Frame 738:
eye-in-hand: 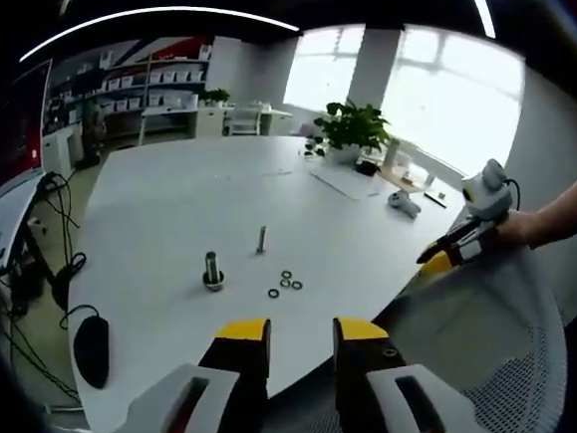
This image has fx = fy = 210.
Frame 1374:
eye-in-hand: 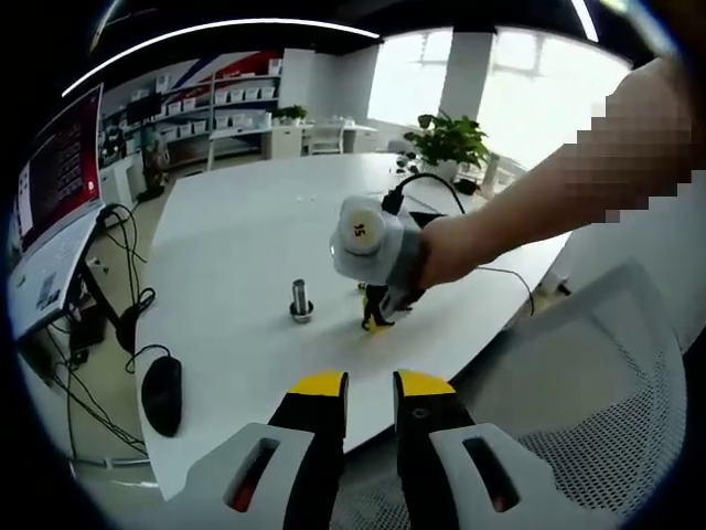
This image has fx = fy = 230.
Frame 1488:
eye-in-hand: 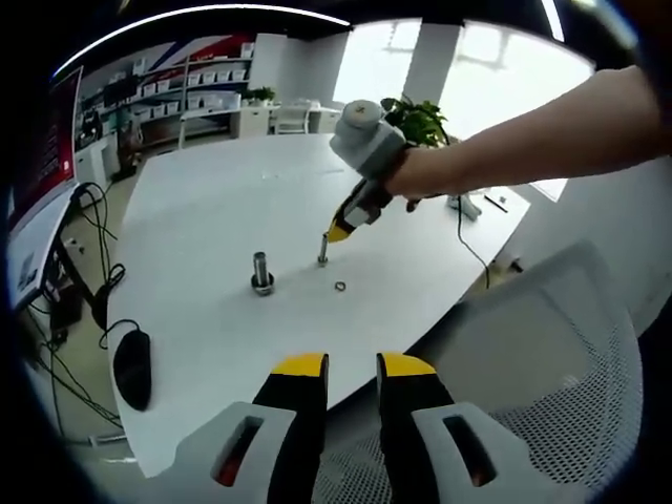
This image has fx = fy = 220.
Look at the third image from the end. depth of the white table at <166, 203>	49.8 cm
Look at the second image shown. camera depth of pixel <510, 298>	43.4 cm
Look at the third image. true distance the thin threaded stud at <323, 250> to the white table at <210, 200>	35.7 cm
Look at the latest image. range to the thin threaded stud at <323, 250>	37.3 cm
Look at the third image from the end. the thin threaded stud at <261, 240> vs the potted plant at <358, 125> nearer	the thin threaded stud
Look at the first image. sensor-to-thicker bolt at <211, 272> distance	29.9 cm
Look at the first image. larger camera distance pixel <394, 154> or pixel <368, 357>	pixel <394, 154>
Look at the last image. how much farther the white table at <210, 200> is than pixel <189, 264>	15.8 cm
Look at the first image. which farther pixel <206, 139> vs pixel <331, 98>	pixel <331, 98>
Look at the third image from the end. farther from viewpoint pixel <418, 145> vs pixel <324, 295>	pixel <418, 145>
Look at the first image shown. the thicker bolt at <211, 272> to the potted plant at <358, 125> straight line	100.7 cm
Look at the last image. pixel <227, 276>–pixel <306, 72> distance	621.0 cm
